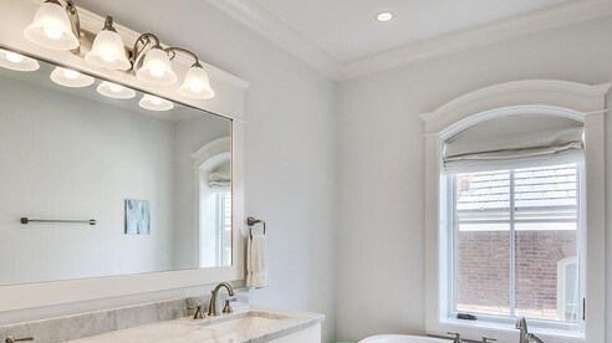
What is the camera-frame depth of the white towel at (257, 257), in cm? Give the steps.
Edge pixels: (257, 233), (256, 288)
Physical size across the line of sight ≈ 34.9 cm
Size in pixels = √((257 - 256)² + (288 - 233)²) = 55 px
Focal length ≈ 400 px
Distance = focal length · physical size / size in pixels = 400 · 34.9 / 55 = 253.8 cm
